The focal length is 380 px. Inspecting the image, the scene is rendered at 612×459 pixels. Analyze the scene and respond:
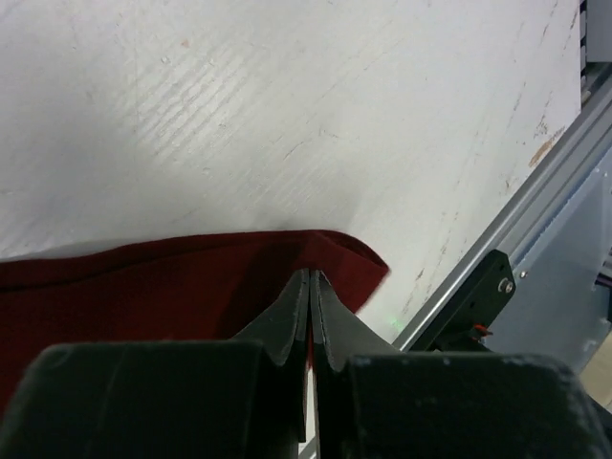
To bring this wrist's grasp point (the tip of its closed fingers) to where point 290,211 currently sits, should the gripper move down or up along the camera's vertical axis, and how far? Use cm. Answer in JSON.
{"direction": "up", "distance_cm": 2.9}

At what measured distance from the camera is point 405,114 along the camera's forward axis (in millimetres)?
197

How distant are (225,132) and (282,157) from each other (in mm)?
29

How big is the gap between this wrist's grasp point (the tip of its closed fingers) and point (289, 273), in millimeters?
39

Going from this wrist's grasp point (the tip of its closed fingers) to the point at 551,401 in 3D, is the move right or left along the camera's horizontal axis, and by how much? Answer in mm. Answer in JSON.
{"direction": "right", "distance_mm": 21}

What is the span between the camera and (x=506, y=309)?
1.176 feet

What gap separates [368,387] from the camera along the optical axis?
0.032 meters

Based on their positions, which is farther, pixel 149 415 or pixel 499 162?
pixel 499 162

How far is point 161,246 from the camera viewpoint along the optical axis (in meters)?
0.144

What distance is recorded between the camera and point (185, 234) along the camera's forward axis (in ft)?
0.502

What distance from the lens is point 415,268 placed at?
0.260 m

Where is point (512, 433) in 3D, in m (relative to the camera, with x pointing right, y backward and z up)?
(0.016, -0.029, -0.016)

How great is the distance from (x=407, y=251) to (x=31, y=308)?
0.199 meters

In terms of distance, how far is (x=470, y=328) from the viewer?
1.079 ft

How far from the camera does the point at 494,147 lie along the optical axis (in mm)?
260

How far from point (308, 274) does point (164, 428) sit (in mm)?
110

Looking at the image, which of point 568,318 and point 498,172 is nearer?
point 498,172

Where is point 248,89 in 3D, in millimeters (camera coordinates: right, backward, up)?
(-25, -144, 56)

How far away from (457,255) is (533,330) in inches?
9.41

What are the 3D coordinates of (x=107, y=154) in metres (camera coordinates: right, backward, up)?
(-0.069, -0.125, 0.027)

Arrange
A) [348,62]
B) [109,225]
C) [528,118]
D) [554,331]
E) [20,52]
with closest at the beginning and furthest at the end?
[20,52]
[109,225]
[348,62]
[528,118]
[554,331]

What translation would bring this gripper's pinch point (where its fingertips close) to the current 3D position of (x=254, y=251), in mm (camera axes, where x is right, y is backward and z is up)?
(-25, -20, 10)

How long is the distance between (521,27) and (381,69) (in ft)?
0.379

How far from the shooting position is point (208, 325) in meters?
0.171

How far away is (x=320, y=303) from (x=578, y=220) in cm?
40.4

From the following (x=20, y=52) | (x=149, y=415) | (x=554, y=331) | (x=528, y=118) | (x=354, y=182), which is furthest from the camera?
(x=554, y=331)

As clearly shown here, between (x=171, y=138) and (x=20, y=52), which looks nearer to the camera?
(x=20, y=52)
